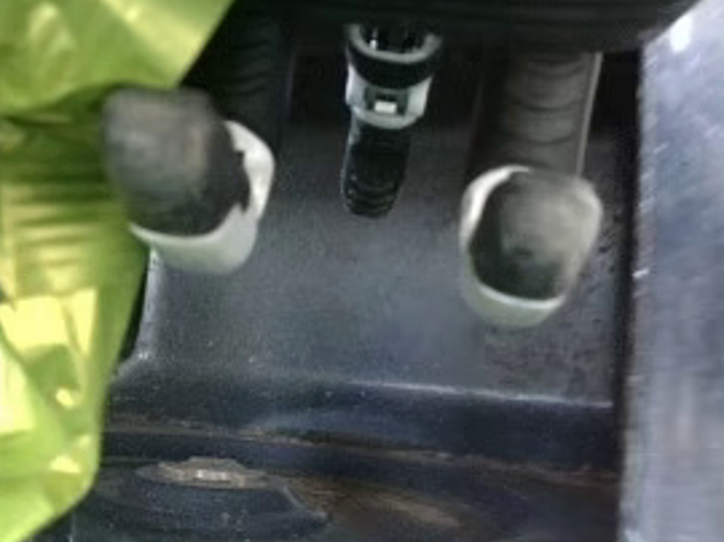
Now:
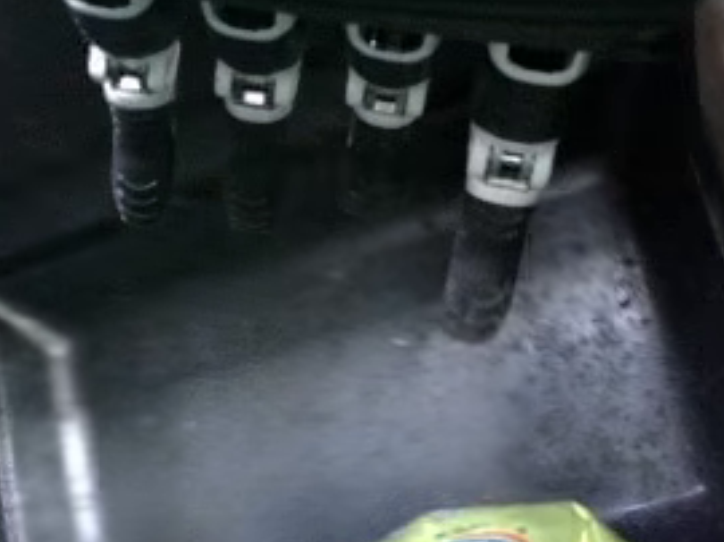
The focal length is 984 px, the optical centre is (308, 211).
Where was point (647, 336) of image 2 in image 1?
[610, 278]
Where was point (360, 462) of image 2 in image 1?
[370, 299]
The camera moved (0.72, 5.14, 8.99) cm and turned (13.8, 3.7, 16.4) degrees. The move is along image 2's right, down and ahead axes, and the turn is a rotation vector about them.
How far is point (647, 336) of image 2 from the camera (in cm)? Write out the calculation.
Match in image 1: (610, 278)
Lens distortion: too large to triangulate
Estimated depth ≈ 31.8 cm
